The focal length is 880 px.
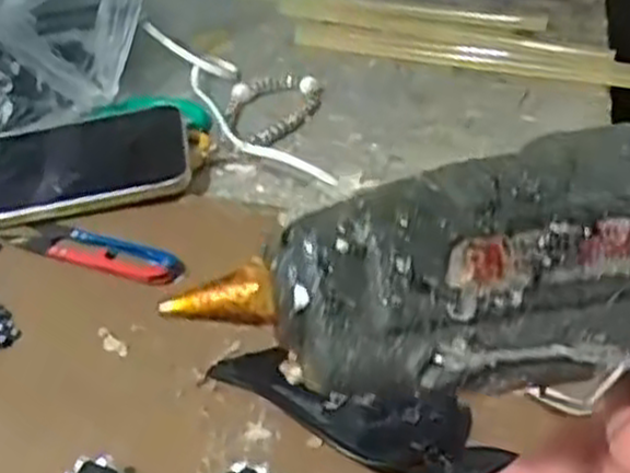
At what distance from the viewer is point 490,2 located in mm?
731

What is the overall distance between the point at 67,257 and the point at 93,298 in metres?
0.040

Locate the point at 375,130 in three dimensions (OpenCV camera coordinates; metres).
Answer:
(0.041, -0.071, 0.592)

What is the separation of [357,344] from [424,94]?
47.6 cm

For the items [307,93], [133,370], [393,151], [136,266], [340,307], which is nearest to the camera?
[340,307]

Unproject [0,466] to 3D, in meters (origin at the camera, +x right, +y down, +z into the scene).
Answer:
(-0.144, 0.106, 0.396)

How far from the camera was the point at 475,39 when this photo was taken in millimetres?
680

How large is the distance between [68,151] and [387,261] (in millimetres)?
508

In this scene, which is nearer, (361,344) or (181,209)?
(361,344)

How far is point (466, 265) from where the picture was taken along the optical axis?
0.583 feet

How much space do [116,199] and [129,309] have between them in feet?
0.299

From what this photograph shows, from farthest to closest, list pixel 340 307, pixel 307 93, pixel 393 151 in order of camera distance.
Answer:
1. pixel 307 93
2. pixel 393 151
3. pixel 340 307

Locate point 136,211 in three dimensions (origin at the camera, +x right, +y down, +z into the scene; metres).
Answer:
(-0.108, -0.015, 0.525)

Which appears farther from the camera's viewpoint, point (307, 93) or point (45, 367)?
point (307, 93)

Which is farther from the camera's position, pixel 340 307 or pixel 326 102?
pixel 326 102

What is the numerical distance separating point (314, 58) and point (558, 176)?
0.503m

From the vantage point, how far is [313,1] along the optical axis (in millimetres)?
711

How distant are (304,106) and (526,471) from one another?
42.5 cm

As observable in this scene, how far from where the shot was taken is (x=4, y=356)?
0.447 metres

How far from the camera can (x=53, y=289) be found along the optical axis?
0.485 m

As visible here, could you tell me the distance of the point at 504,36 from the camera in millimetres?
685

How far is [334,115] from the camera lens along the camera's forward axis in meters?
0.605

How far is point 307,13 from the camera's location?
2.351 ft
